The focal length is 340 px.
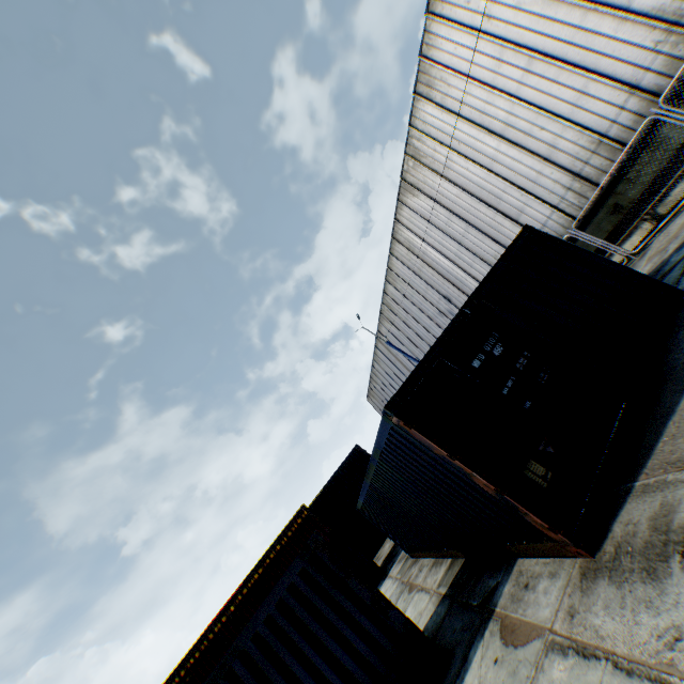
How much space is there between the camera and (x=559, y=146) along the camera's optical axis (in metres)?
12.9

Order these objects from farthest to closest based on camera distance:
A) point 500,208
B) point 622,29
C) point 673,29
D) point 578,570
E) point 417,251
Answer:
point 417,251
point 500,208
point 622,29
point 673,29
point 578,570

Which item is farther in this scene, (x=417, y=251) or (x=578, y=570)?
(x=417, y=251)

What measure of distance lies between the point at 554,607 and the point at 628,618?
1.25 metres

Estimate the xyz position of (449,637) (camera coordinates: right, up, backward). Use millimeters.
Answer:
(1983, -5454, -6312)

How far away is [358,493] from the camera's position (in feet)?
78.6

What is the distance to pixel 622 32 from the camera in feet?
33.0

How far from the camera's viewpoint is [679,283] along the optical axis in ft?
21.9

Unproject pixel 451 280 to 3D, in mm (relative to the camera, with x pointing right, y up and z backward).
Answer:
(6887, 3863, -21500)

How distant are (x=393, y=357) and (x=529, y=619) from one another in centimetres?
2988

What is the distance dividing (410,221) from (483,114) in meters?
7.58

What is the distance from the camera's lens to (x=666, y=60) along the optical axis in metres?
9.66

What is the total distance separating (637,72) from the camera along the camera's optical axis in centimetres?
1023

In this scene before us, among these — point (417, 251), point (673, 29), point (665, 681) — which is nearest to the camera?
point (665, 681)

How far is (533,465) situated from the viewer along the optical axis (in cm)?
466

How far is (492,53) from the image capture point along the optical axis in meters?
13.0

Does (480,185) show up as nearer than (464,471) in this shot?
No

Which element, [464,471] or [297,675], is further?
[297,675]

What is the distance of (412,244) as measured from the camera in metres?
22.7

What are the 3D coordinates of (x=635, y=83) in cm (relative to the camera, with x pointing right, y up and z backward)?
(892, 785, -1040)

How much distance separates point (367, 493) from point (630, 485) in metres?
8.08

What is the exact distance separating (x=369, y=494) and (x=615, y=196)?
1368 cm

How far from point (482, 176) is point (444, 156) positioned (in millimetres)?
2393
